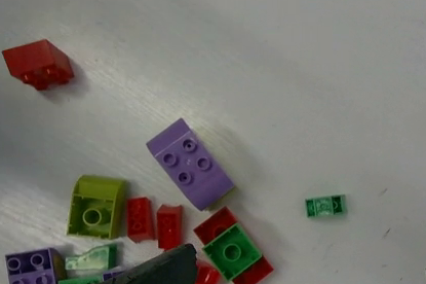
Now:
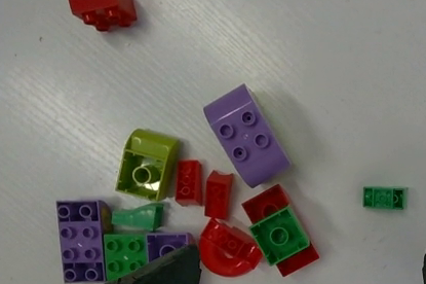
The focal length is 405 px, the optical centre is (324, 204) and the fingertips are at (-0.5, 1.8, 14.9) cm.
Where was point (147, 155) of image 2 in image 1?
[96, 197]
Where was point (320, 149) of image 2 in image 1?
[261, 172]
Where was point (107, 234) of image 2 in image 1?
[61, 280]
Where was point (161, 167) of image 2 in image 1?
[111, 206]
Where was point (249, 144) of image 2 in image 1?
[192, 168]
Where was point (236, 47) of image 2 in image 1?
[171, 91]
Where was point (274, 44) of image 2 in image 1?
[206, 85]
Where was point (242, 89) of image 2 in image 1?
[180, 121]
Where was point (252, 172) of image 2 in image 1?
[198, 194]
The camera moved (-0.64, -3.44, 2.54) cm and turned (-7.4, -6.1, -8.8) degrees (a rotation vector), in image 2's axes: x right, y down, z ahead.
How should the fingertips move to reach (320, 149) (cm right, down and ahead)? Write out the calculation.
Same point in image 1: (261, 172)
Lens distortion: small
Without the rotation = (261, 172) rotated by (7.4, 6.1, 8.8) degrees = (313, 113)
Disparity in y = 113 − 149 = -36 px
Pixels from centre = 113 − 204 = -91 px
Depth = (focal length × move down − pixels from centre × move ahead) / disparity = (405 × (-3.44) − (-91) × 2.54) / (-36) = (-1393.2 − (-231.14)) / (-36) = -1162.06 / (-36) = 32.3 cm
Right of the camera = (x − centre x) × depth / focal length = (320 − 324) × 32.3 / 405 = -0.3 cm
Down from the camera = (y − centre y) × depth / focal length = (149 − 204) × 32.3 / 405 = -4.4 cm
Offset = (right, down, depth) − fingertips = (-0.3, -4.4, 32.3) − (-0.5, 1.8, 14.9) = (0.2, -6.2, 17.4) cm
If I closed now, would that point be between the fingertips? no
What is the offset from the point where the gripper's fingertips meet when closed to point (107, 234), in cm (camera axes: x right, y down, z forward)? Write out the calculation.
Same point in image 1: (61, 280)
Lens distortion: small
Without the rotation = (61, 280) rotated by (7.4, 6.1, 8.8) degrees = (117, 189)
Disparity in y = 189 − 234 = -45 px
Pixels from centre = 189 − 204 = -15 px
Depth = (focal length × move down − pixels from centre × move ahead) / disparity = (405 × (-3.44) − (-15) × 2.54) / (-45) = (-1393.2 − (-38.1)) / (-45) = -1355.1 / (-45) = 30.1 cm
Right of the camera ≈ -16.4 cm
Down from the camera ≈ 2.2 cm
Offset = (right, down, depth) − fingertips = (-16.4, 2.2, 30.1) − (-0.5, 1.8, 14.9) = (-15.9, 0.4, 15.2) cm
If I closed now, would that point be between the fingertips? no
